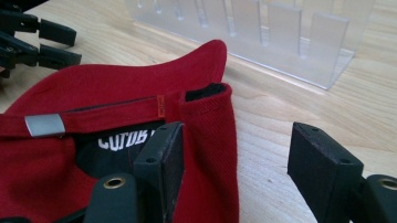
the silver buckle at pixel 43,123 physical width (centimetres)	1.5
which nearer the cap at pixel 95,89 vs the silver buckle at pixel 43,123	silver buckle
